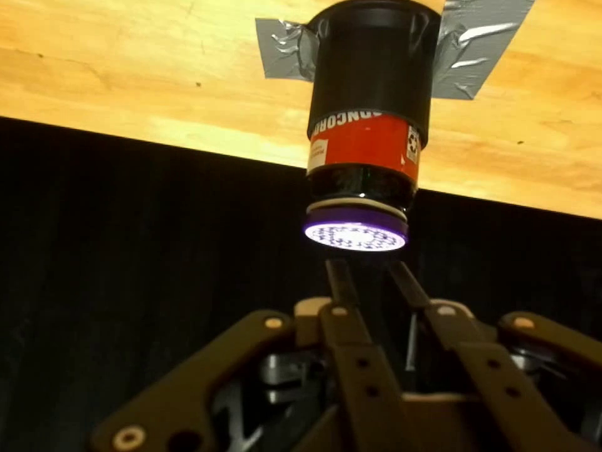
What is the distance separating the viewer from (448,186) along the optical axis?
0.56 meters

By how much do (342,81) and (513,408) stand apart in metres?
0.24

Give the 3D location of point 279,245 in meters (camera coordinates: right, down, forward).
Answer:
(-0.037, 0.033, 0.799)

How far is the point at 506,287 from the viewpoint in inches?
33.58

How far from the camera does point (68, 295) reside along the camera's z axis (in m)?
0.76

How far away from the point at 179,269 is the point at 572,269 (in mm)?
720

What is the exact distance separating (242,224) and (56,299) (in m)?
0.34

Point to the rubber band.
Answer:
[357, 203]

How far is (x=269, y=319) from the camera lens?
11.9cm

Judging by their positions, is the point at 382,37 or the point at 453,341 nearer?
the point at 453,341

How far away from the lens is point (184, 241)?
0.79 m

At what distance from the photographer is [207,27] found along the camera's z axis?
12.72 inches

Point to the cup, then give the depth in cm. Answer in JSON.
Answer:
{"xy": [365, 148], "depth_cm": 27.2}

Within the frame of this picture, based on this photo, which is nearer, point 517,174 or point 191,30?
point 191,30

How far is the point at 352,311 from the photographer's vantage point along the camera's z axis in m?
0.13

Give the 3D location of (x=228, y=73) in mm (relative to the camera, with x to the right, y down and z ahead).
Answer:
(-60, -126, 377)

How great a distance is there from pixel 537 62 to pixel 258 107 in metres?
0.23

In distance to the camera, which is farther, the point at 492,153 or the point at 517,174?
the point at 517,174

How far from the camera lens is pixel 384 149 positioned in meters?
0.27
